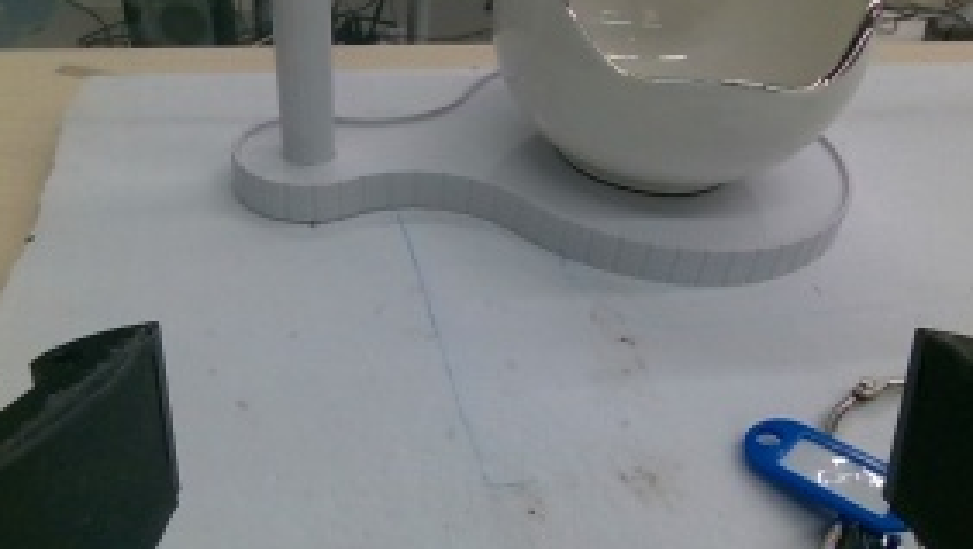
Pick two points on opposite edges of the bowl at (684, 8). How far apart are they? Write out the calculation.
Actual span ≈ 12.1 cm
Edge pixels: (498, 46), (867, 46)
Span in the image = 867 - 498 = 369 px
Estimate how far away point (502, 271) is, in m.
0.27
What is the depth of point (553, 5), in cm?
23.8
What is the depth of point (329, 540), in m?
0.18
